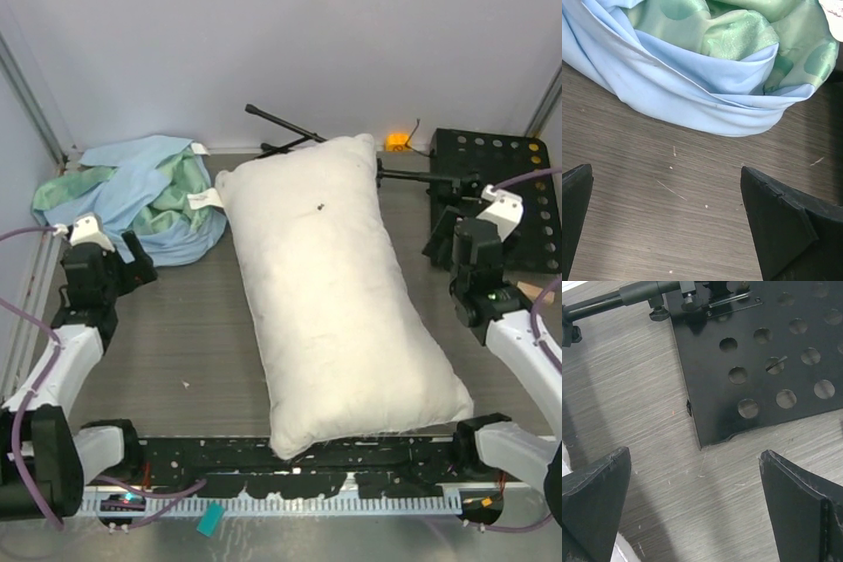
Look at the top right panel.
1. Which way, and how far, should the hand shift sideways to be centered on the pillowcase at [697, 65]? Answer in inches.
Right 1.1 inches
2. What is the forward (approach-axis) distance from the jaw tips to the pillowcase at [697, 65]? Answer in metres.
0.117 metres
